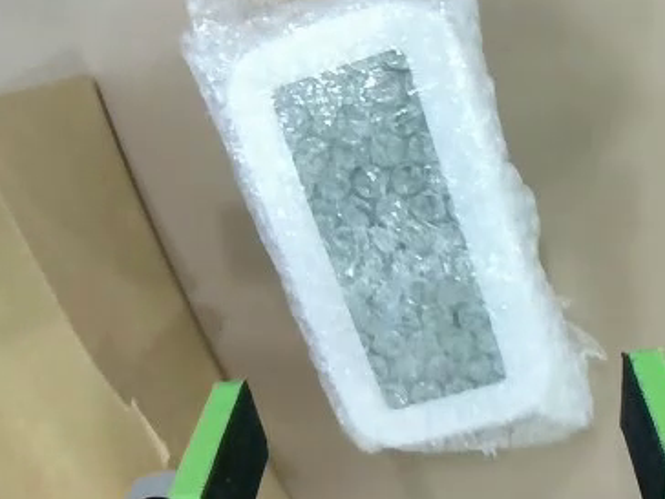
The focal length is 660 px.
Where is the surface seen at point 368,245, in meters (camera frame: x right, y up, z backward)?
(0.010, 0.001, -0.195)

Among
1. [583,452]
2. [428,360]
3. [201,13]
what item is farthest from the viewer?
[583,452]

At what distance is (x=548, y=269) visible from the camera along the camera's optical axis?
246mm

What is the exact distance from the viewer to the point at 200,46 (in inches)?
7.19

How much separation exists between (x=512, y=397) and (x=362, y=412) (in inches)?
1.92

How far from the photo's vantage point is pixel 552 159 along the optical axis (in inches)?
9.17

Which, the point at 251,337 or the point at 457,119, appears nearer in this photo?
the point at 457,119

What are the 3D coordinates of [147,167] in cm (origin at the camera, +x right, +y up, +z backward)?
(-7.6, 3.2, -26.1)

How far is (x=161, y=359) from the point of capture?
0.236 m

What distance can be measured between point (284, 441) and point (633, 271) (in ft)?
0.547

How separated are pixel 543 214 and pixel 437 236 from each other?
0.069m

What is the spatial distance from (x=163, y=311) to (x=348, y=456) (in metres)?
0.105

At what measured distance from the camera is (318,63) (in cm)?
18.1

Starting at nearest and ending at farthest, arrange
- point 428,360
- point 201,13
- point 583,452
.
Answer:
point 428,360
point 201,13
point 583,452

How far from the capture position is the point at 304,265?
0.199 m

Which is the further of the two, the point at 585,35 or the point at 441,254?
the point at 585,35

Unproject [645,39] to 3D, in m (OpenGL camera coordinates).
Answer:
(0.112, 0.076, -0.213)

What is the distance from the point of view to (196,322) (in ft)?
0.900

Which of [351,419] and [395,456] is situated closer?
[351,419]

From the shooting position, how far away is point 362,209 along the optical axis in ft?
0.631

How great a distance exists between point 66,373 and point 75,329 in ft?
0.404

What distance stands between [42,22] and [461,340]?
20.8cm

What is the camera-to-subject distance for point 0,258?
0.936 feet
